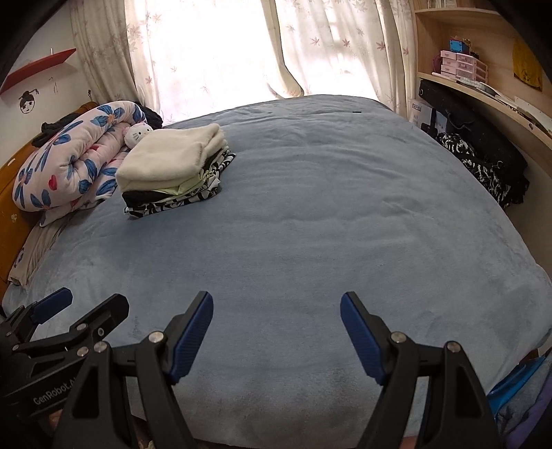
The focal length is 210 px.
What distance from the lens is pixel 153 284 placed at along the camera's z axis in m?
0.345

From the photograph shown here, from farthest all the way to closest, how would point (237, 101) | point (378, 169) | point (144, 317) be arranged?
point (237, 101)
point (378, 169)
point (144, 317)

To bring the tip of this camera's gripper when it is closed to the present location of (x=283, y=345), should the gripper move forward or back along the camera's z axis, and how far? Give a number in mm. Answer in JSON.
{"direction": "forward", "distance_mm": 121}

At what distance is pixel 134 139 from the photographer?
0.776 m

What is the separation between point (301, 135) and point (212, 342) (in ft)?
2.282

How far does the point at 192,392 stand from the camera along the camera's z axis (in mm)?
207

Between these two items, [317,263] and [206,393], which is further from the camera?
[317,263]

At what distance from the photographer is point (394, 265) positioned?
1.004 feet

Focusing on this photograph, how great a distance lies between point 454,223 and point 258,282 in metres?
0.420

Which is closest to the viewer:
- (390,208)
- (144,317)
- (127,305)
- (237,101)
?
(127,305)

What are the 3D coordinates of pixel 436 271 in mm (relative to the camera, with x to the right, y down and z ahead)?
(264, 55, 274)

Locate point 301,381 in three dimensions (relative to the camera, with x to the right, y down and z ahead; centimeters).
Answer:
(3.0, 17.3, 21.3)

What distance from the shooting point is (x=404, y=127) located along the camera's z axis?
2.203 feet

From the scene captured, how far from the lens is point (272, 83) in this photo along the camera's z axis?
3.519 feet

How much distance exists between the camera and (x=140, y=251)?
1.359ft

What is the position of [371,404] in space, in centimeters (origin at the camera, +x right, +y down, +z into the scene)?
(11.3, 19.8, 17.5)

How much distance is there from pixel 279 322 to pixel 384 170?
1.523ft

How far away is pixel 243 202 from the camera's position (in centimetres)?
47.9

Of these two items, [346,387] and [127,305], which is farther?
[346,387]

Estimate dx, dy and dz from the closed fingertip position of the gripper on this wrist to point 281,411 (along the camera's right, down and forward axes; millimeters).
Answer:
(5, 167, 58)

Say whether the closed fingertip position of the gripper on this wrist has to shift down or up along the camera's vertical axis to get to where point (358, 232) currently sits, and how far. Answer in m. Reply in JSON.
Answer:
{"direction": "up", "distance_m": 0.047}

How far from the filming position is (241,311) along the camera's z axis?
0.292 metres

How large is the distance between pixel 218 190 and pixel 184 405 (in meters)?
0.487

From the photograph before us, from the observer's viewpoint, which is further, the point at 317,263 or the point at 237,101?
the point at 237,101

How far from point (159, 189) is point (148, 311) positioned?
0.319 metres

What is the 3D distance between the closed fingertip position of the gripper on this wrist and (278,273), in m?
0.202

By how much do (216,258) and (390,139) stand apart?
68.5cm
